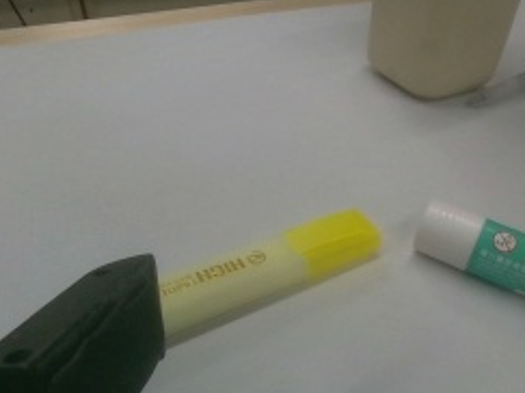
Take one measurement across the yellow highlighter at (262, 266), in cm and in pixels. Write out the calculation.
Physical span ≈ 2.2 cm
Endpoints: (253, 245), (275, 294)
Span in pixels = √((275 − 253)² + (294 − 245)²) = 54 px
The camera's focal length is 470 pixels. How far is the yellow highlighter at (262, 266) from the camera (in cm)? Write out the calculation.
Distance = focal length × physical span ÷ span in pixels = 470 × 2.2 ÷ 54 = 19.1 cm
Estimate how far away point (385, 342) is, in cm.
18.4
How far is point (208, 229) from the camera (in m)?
0.22
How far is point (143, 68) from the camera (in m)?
0.34
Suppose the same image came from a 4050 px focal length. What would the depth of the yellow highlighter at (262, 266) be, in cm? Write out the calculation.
Distance = focal length × physical span ÷ span in pixels = 4050 × 2.2 ÷ 54 = 165.0 cm
